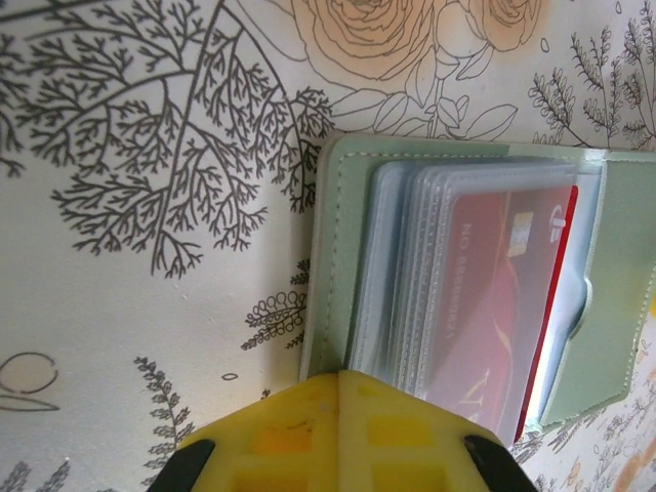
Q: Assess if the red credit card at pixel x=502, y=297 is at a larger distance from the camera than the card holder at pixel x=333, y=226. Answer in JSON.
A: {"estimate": true}
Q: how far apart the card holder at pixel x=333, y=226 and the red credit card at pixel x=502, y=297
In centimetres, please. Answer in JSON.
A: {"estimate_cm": 5.7}
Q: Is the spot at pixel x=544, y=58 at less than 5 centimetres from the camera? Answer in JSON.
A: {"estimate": false}
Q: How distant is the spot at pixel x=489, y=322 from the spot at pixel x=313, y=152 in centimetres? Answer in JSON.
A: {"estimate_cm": 6.7}
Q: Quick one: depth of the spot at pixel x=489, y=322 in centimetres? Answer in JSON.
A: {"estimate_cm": 10.7}
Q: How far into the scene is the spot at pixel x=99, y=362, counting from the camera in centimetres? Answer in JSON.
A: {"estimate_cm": 6.7}
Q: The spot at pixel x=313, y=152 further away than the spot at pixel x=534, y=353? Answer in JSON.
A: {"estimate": false}
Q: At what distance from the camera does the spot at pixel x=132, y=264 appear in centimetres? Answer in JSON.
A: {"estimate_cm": 6.5}
